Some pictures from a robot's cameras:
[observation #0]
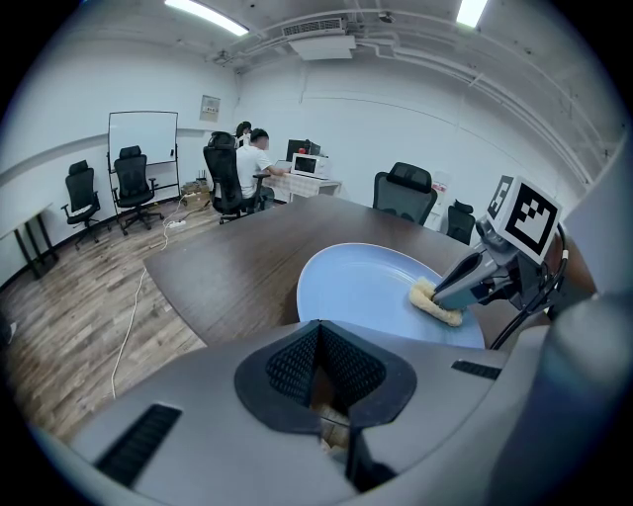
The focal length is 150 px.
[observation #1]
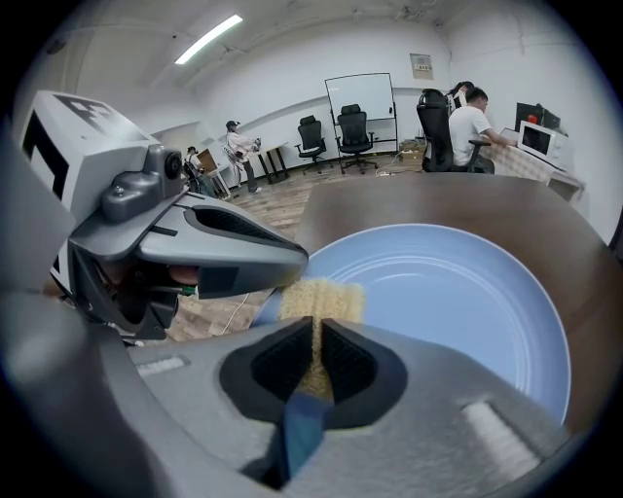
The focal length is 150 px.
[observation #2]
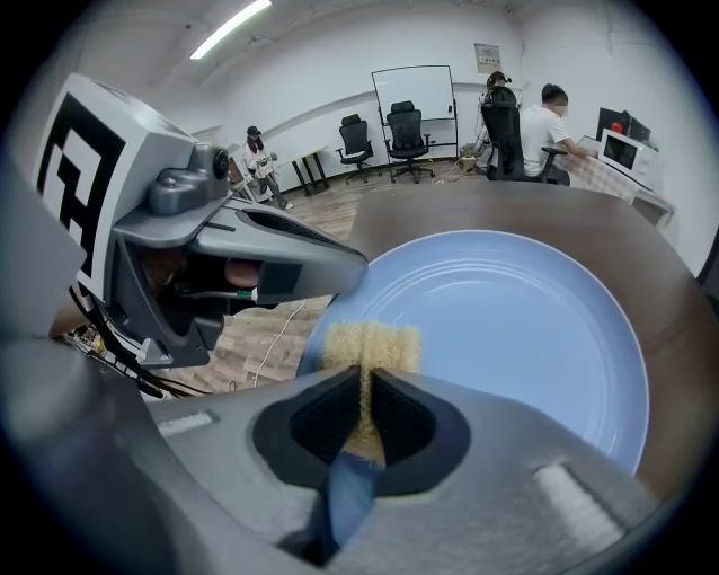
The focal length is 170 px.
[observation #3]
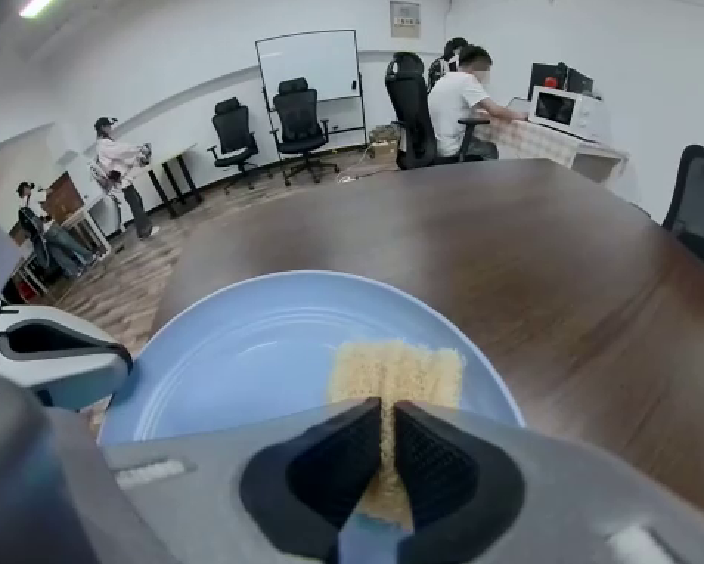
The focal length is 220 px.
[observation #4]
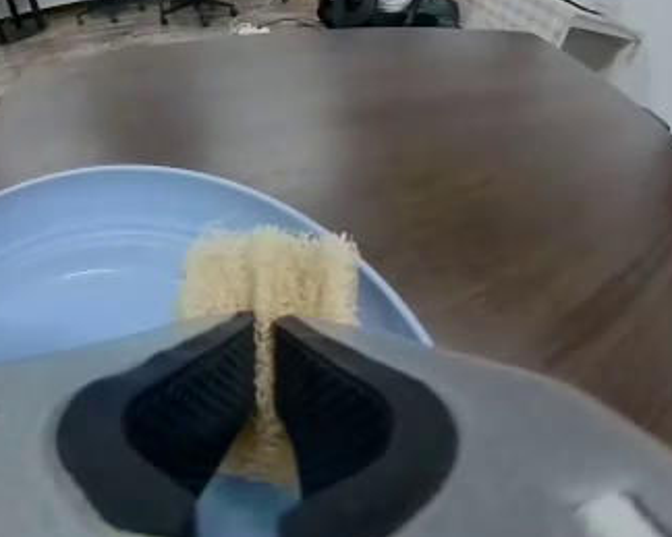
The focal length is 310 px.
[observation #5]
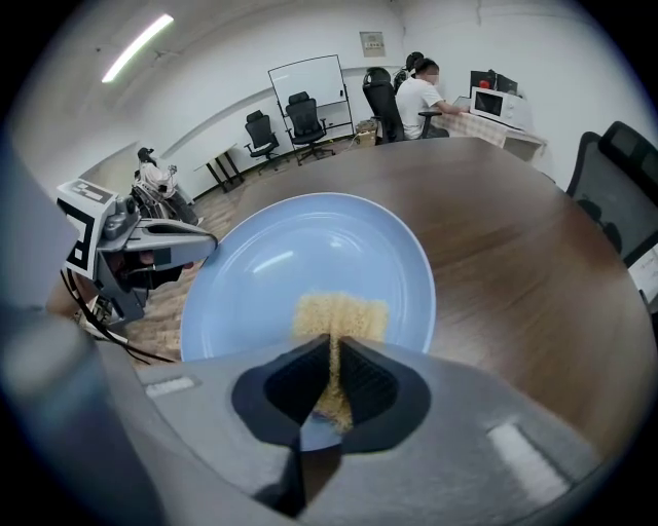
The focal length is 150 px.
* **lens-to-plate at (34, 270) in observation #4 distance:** 11.4 centimeters.
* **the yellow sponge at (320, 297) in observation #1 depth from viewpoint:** 11.6 centimeters.
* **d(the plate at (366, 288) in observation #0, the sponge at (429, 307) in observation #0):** 9.6 centimeters.
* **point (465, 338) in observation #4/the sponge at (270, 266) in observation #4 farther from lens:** Point (465, 338) in observation #4.
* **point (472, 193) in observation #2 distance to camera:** 25.2 centimeters.
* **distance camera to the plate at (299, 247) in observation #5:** 19.4 centimeters.
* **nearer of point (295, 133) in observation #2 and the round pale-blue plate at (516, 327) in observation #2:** The round pale-blue plate at (516, 327) in observation #2.
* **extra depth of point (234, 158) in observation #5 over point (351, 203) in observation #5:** 258.1 centimeters.
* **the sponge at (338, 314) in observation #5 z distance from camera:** 11.4 centimeters.
